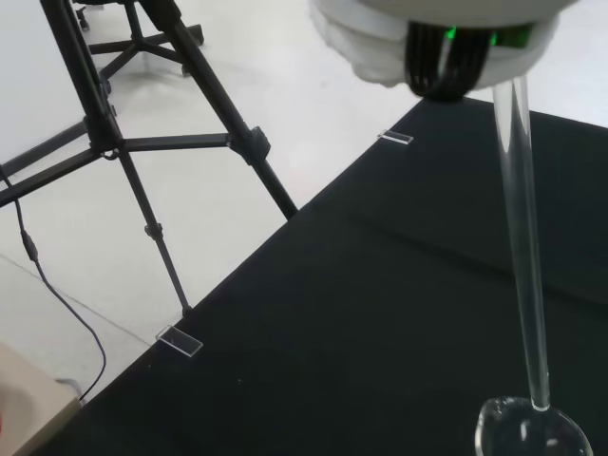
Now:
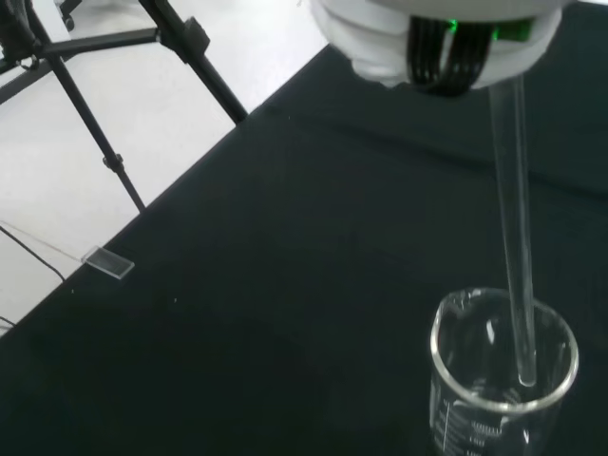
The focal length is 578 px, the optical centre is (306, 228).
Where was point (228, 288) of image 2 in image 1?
[286, 372]
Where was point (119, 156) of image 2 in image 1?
[159, 225]
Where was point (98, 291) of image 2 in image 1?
[171, 367]
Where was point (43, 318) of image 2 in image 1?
[124, 389]
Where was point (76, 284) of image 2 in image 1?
[152, 359]
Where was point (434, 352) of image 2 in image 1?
[479, 451]
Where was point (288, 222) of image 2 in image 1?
[337, 314]
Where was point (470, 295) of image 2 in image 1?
[505, 402]
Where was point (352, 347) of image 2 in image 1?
[397, 434]
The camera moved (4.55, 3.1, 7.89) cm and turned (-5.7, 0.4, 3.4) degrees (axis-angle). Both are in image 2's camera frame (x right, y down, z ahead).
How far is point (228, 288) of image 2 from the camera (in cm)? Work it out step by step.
Match in image 1: (286, 372)
Lens distortion: small
Without the rotation = (286, 372) rotated by (5.7, -0.4, -3.4) degrees = (289, 313)
Disparity in x = 289 - 228 = 61 px
Pixels from centre = 289 - 306 = -17 px
Depth = (focal length * move right - pixels from centre * move ahead) / disparity = (578 * 4.55 - (-17) * 7.89) / 61 = (2629.9 - (-134.13)) / 61 = 2764.03 / 61 = 45.3 cm
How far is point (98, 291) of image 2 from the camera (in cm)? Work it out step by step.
Match in image 1: (171, 367)
Lens distortion: small
Without the rotation = (171, 367) rotated by (5.7, -0.4, -3.4) degrees = (176, 315)
Disparity in x = 176 - 98 = 78 px
Pixels from centre = 176 - 306 = -130 px
Depth = (focal length * move right - pixels from centre * move ahead) / disparity = (578 * 4.55 - (-130) * 7.89) / 78 = (2629.9 - (-1025.7)) / 78 = 3655.6 / 78 = 46.9 cm
